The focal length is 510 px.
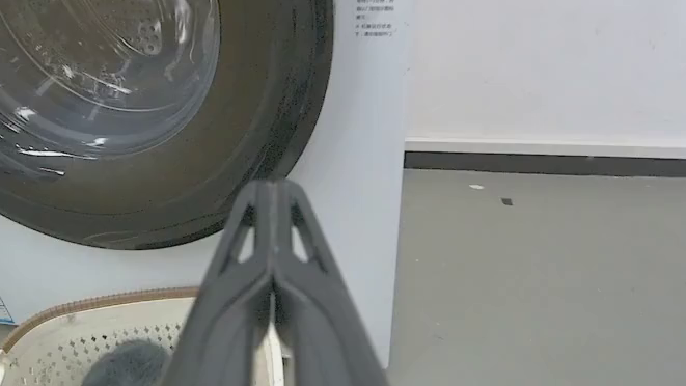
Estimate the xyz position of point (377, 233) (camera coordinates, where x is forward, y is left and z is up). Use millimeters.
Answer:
(528, -33, -41)

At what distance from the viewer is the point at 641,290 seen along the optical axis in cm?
81.2

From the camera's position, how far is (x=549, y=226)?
931 mm

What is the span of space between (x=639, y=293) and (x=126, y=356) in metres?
0.717

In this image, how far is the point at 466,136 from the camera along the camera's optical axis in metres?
1.024

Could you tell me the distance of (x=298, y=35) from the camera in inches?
14.72

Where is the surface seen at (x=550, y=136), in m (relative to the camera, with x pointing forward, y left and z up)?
(1.007, -0.380, 0.106)

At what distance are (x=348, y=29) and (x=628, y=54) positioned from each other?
0.698 meters

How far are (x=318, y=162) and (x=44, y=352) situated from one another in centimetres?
39.1

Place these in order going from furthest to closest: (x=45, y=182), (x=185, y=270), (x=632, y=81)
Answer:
(x=632, y=81) > (x=185, y=270) > (x=45, y=182)

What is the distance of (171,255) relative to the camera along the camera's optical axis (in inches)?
22.41

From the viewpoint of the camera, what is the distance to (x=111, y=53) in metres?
0.479

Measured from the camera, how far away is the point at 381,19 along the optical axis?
0.403 m

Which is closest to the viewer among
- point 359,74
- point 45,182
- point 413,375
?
point 359,74

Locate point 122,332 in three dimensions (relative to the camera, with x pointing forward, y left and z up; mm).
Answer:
(589, 265, -170)

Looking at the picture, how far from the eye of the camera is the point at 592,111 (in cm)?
97.3

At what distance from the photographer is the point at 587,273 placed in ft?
2.754

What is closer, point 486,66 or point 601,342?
point 601,342

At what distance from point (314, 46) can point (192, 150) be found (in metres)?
0.165

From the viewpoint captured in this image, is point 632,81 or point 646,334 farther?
point 632,81

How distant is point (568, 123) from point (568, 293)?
338 mm

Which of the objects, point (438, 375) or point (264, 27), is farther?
point (438, 375)

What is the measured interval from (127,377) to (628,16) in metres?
0.919
